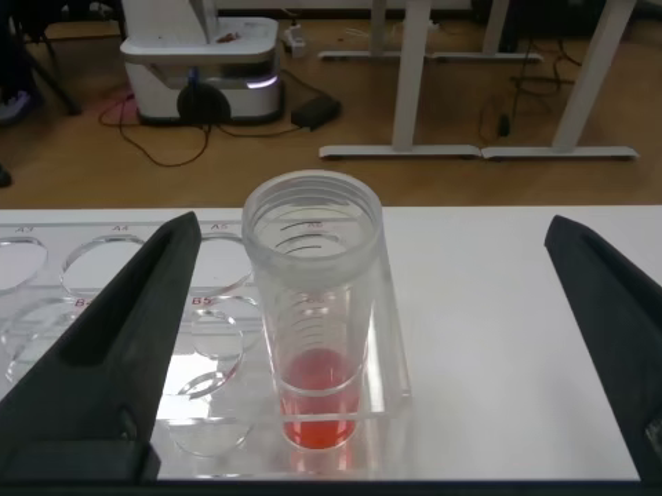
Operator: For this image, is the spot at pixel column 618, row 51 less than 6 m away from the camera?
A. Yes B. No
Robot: A.
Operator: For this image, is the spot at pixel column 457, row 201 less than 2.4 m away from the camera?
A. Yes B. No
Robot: A.
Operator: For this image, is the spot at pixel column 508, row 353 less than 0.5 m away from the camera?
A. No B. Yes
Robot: B.
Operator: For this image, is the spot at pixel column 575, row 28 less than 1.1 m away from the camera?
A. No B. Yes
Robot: A.
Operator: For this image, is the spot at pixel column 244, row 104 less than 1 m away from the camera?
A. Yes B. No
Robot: B.
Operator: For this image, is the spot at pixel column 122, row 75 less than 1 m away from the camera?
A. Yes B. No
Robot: B.
